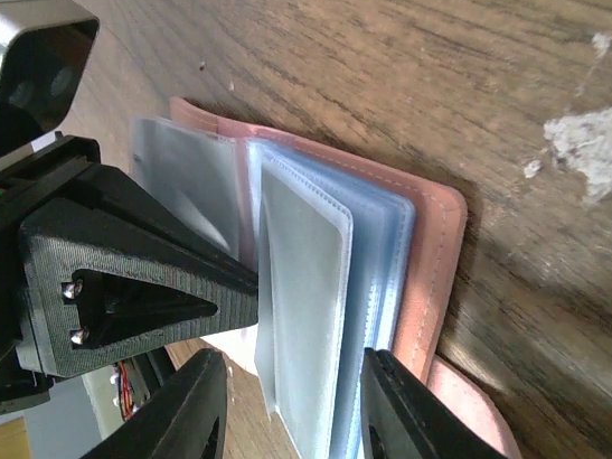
Prompt: Does the spot at column 351, row 109 sit beyond the 28 cm mark from the camera? Reply YES or NO.
Response: NO

Prompt: Report the depth value at the spot at column 86, row 189.
Response: ~15 cm

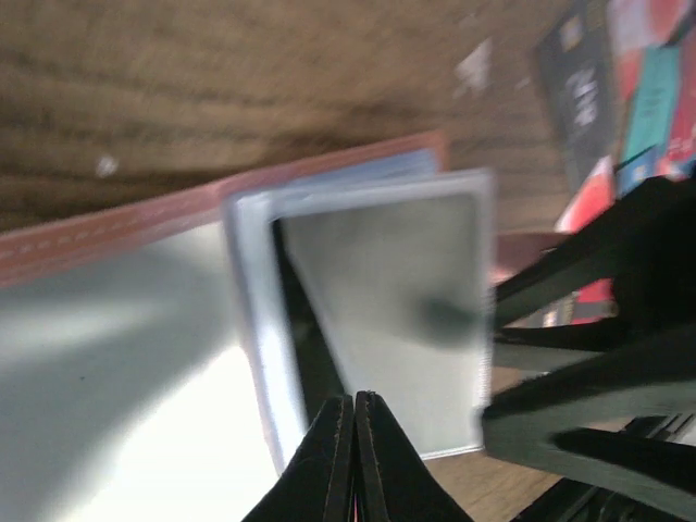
Prompt: Does the spot at column 289, row 188 sit beyond the 5 cm mark from the camera? Reply YES or NO.
Response: YES

Prompt: Report the depth value at the spot at column 592, row 238.
Response: ~12 cm

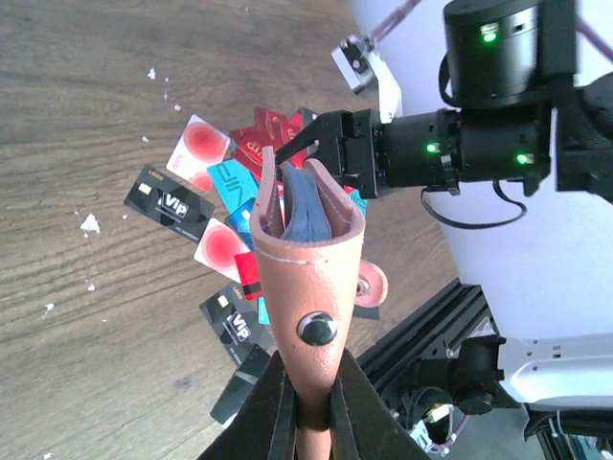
Prompt: Does the spot at column 488, row 49 sit beyond the 30 cm mark from the camera? Reply YES or NO.
Response: NO

Prompt: Report the depth value at the spot at column 199, row 359.
Response: ~37 cm

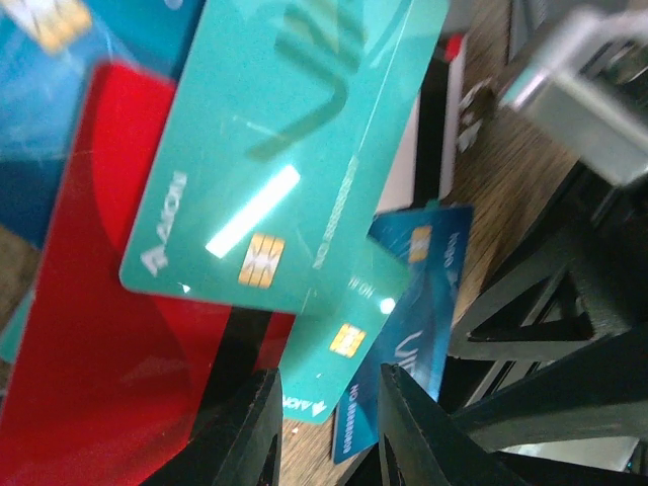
Prompt: Does the spot at column 177, row 31 sit beyond the 10 cm mark from the camera? Reply YES or NO.
Response: NO

Prompt: Report the depth value at the spot at column 548, row 423.
Response: ~9 cm

